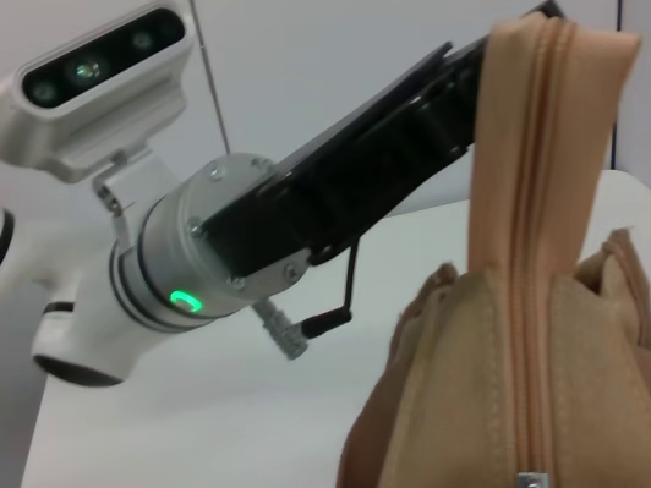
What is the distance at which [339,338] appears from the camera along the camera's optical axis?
0.611 metres

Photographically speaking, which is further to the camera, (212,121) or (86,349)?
(212,121)

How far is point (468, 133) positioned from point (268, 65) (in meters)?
0.578

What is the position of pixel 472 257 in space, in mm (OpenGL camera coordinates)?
(32, -3, -162)

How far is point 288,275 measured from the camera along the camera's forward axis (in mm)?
234

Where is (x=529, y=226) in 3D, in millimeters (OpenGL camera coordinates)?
(42, 4, -152)

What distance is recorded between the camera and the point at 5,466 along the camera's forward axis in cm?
86.7

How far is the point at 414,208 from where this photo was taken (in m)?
0.790

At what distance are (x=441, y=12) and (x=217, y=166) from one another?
0.528 m

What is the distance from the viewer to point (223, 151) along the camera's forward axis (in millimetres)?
734

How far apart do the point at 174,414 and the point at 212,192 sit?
1.215ft

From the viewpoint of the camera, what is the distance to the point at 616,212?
0.706 metres

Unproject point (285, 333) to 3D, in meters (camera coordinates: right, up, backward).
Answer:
(-0.014, -0.032, -0.263)

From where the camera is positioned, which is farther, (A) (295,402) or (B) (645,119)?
(B) (645,119)

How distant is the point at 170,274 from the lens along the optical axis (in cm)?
24.2

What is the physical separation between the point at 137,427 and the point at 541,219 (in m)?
0.467

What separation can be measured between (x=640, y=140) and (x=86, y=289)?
60.3 cm

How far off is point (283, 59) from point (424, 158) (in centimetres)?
57.6

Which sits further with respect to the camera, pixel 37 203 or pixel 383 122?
pixel 37 203

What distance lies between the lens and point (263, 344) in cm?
61.9

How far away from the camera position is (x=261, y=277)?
230mm

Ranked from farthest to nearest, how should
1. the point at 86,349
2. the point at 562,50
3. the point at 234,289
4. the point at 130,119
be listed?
1. the point at 86,349
2. the point at 130,119
3. the point at 234,289
4. the point at 562,50

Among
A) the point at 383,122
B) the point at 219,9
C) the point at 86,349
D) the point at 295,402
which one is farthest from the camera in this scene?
the point at 219,9
